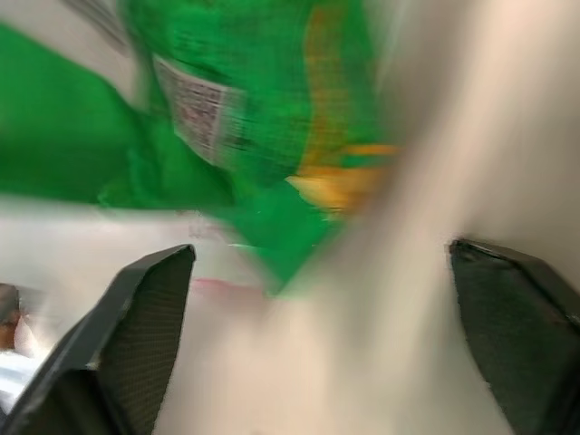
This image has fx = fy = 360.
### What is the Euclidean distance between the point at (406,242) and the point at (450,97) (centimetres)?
My estimate is 4.3 cm.

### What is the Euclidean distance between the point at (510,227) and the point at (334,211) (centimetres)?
My estimate is 4.7 cm.

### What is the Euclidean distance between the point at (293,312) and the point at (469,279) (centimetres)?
My estimate is 6.7 cm.

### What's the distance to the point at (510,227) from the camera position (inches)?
The depth is 3.5 in.

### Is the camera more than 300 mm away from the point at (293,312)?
No

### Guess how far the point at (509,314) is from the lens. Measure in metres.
Somewhere near 0.073 m.

